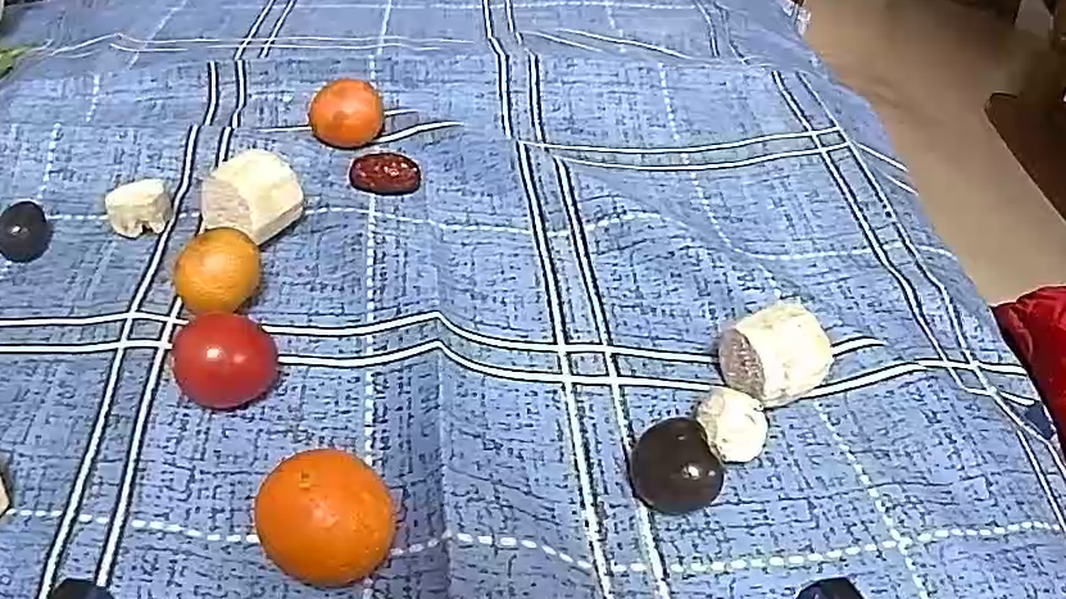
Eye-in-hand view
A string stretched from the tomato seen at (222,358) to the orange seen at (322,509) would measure 6.8cm.
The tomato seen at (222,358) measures 3.3cm across.
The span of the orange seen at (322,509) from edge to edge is 3.5cm.
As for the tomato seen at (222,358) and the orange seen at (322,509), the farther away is the tomato.
